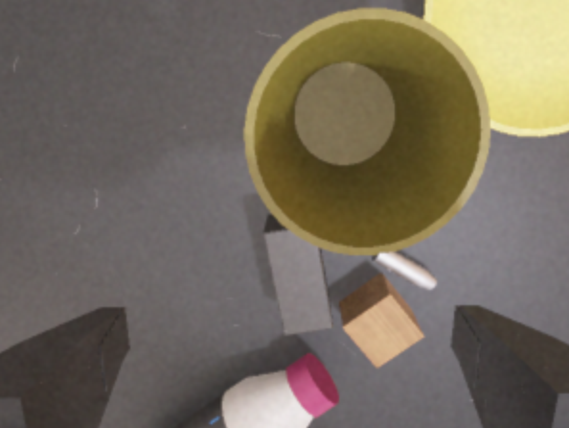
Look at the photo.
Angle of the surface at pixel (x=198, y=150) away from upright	90 degrees
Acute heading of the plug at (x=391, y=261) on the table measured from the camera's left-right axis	31 degrees
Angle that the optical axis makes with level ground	74 degrees
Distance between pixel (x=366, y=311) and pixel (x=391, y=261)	30 mm
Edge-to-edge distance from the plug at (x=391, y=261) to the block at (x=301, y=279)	20 mm
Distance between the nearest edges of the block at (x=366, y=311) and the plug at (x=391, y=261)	4 mm
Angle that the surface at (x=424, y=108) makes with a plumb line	8 degrees
